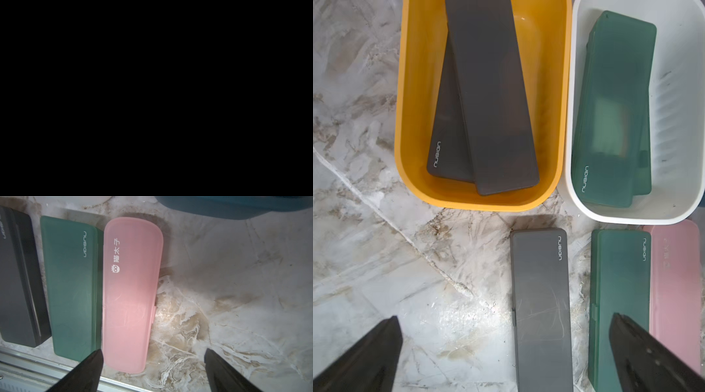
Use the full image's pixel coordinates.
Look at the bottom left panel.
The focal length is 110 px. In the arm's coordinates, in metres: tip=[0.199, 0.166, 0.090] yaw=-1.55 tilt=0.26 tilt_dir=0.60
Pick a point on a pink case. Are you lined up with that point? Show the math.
Pink case: pixel (132, 291)
Where the gripper would land: (162, 314)
Error right in the picture ~ -0.039 m
Error up in the picture ~ 0.039 m
Picture right, in the arm's axes = (cos(yaw), sin(yaw)) = (cos(-1.55), sin(-1.55)) = (0.021, -1.000)
Picture up, in the arm's axes = (-sin(yaw), cos(yaw)) = (1.000, 0.021)
Move = error right * picture right + error up * picture up = -0.039 * (0.021, -1.000) + 0.039 * (1.000, 0.021) = (0.038, 0.040) m
Goal = tip + move = (0.199, 0.166) + (0.038, 0.040) = (0.237, 0.206) m
Length of the move = sqrt(0.038**2 + 0.040**2) = 0.055 m
Lined up (within 0.02 m)? 0.055 >= 0.02, so no
